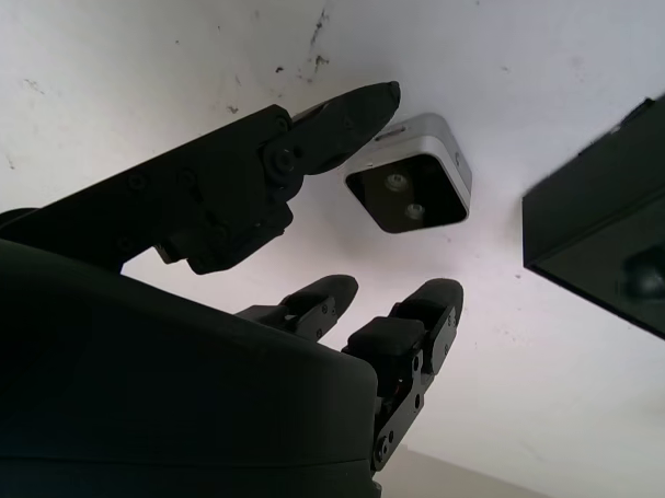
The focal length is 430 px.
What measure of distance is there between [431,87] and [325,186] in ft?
0.254

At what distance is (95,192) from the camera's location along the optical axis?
2.91 inches

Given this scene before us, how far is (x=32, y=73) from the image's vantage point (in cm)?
21.0

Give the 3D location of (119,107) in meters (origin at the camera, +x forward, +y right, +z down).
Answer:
(0.214, -0.104, -0.069)

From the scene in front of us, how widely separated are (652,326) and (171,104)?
0.226m

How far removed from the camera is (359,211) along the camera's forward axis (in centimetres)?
22.4

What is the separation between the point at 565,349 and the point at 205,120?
10.16 inches

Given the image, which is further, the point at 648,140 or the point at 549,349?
the point at 549,349

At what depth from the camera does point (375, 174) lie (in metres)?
0.166

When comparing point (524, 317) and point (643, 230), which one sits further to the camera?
point (524, 317)

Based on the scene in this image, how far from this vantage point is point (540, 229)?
0.159m

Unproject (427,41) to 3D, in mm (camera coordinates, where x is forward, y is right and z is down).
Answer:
(142, 32, -69)

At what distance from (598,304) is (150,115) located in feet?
0.711

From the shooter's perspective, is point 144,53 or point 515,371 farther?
point 515,371

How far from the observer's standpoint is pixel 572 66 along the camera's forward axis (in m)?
0.132

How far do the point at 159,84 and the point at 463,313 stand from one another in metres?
0.215

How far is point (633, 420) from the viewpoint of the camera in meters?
0.336

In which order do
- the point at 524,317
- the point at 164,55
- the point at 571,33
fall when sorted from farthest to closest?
the point at 524,317, the point at 164,55, the point at 571,33

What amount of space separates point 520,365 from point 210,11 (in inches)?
11.56

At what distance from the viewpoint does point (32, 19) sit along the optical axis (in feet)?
0.607

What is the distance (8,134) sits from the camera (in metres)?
0.255

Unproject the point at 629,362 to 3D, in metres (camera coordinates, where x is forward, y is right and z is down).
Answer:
(0.268, 0.192, 0.074)

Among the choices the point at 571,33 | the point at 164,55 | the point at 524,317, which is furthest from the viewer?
the point at 524,317
